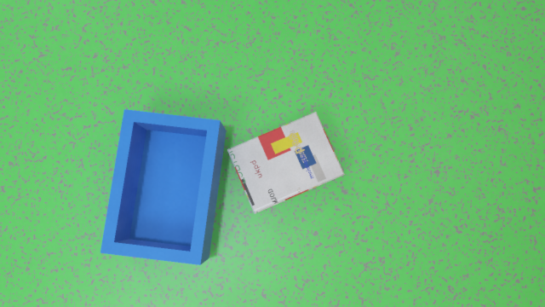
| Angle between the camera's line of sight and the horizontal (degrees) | 83 |
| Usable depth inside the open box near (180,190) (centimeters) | 2.6 |
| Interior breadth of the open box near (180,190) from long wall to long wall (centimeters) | 4.5 |
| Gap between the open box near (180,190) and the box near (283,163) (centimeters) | 0.4 |
